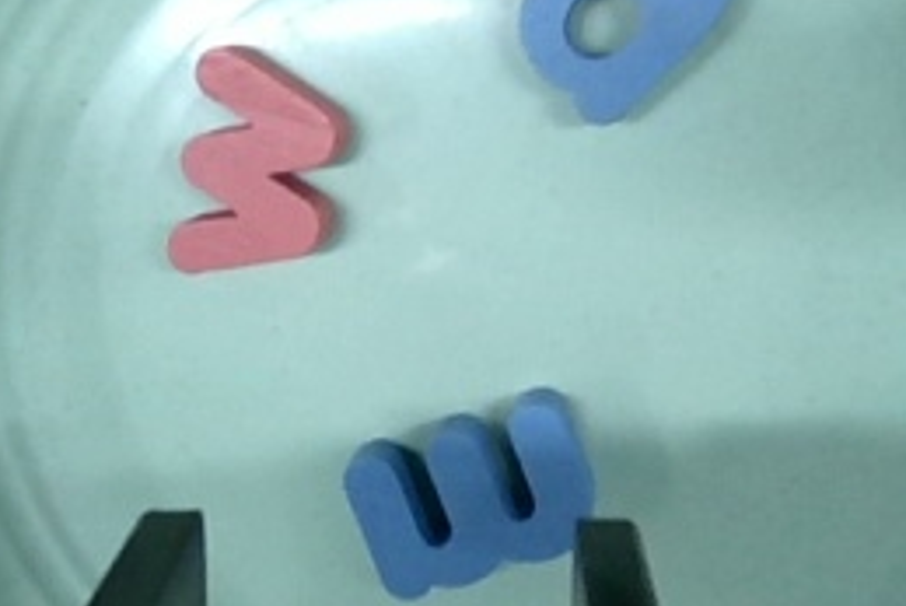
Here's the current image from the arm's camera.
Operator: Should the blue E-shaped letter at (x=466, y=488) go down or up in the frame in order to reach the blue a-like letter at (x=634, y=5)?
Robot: up
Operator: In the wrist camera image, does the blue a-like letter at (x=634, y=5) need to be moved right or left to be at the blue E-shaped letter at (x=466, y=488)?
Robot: left
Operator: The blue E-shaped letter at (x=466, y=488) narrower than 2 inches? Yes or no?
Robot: yes
